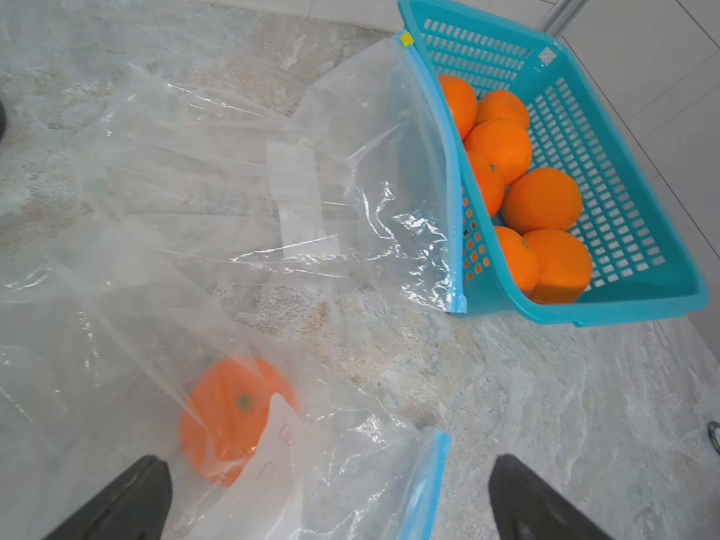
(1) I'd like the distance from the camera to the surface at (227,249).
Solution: Approximately 28.0 cm
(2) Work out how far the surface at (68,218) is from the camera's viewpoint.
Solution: Approximately 24.1 cm
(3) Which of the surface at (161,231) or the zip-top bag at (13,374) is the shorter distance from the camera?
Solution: The zip-top bag at (13,374)
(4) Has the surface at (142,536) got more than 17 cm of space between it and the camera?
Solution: No
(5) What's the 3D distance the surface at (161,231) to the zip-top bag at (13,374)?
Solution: Approximately 12.4 cm
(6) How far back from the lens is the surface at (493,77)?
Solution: Approximately 48.0 cm
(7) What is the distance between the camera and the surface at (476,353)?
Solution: Approximately 34.4 cm
